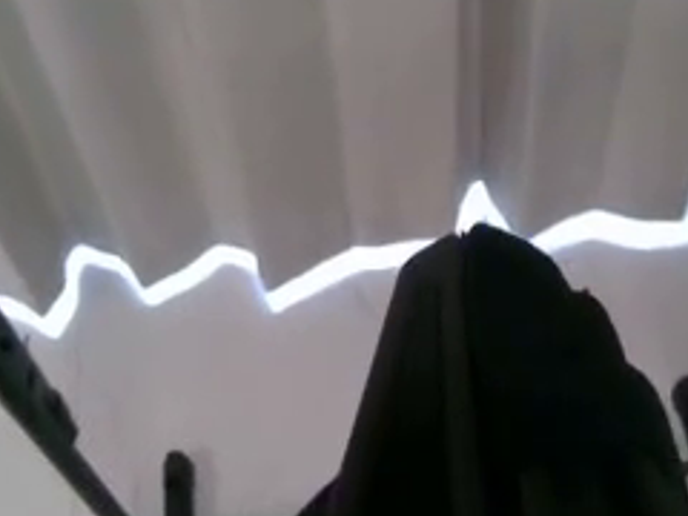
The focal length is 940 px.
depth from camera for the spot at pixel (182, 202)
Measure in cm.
It's roughly 131.8 cm from the lens.
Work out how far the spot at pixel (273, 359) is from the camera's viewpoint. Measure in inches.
That's 53.1 in.
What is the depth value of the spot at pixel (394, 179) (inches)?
Maybe 52.1 in.
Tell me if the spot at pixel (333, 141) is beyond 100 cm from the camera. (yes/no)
Yes.
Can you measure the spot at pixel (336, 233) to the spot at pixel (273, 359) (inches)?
Roughly 8.2 in.
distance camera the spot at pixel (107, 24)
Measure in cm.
I'd say 106.9 cm.
